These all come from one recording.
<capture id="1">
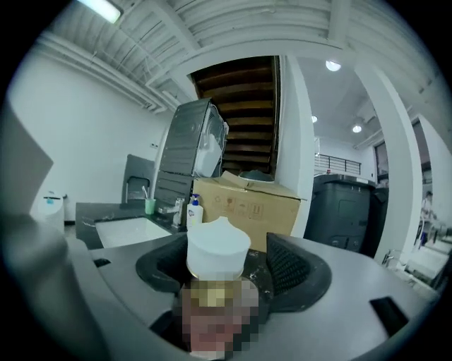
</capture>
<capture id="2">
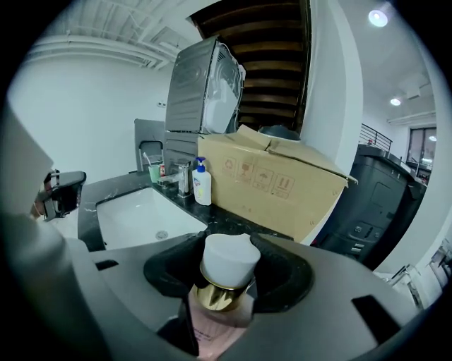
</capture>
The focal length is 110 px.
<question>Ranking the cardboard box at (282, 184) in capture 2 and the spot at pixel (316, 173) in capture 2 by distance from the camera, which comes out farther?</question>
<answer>the cardboard box at (282, 184) in capture 2</answer>
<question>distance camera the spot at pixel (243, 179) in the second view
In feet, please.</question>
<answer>1.1 ft</answer>
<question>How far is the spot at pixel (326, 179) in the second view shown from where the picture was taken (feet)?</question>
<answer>0.7 ft</answer>
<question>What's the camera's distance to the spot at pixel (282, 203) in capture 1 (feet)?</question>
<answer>1.3 ft</answer>
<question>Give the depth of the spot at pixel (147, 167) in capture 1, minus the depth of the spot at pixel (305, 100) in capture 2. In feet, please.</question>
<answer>2.1 ft</answer>
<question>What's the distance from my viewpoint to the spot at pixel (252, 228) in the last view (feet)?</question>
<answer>1.2 ft</answer>
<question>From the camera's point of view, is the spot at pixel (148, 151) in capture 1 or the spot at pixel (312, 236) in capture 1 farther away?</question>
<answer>the spot at pixel (148, 151) in capture 1</answer>
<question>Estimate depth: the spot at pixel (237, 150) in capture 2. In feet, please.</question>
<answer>1.1 ft</answer>
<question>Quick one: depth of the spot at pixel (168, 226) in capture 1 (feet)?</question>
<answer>1.6 ft</answer>
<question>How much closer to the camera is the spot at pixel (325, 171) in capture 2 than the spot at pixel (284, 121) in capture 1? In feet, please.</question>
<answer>4.0 ft</answer>
